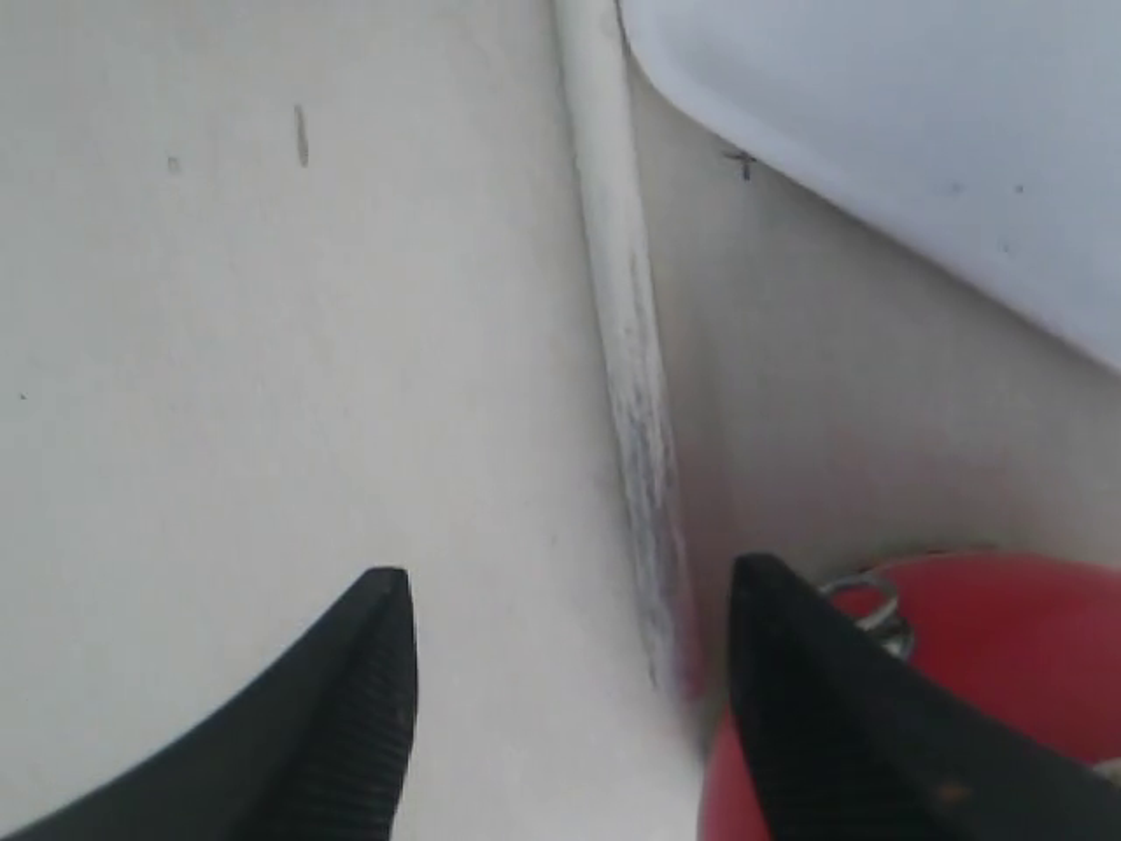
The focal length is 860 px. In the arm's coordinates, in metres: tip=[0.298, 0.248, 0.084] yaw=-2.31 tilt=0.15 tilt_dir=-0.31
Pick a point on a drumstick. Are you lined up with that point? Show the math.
Drumstick: pixel (626, 367)
Where the gripper would land: (583, 428)
Error right in the image ≈ 0.010 m
Error up in the image ≈ 0.017 m
Image right, in the arm's axes = (cos(yaw), sin(yaw)) = (cos(-2.31), sin(-2.31)) = (-0.674, -0.739)
Image up, in the arm's axes = (-sin(yaw), cos(yaw)) = (0.739, -0.674)
Move = error right × image right + error up × image up = 0.010 × (-0.674, -0.739) + 0.017 × (0.739, -0.674) = (0.006, -0.019) m
Target = tip + move = (0.298, 0.248) + (0.006, -0.019) = (0.304, 0.229) m
Distance to move = √(0.006² + (-0.019)²) = 0.01992 m
Lined up (within 0.02 m)? 0.01992 < 0.02, so yes
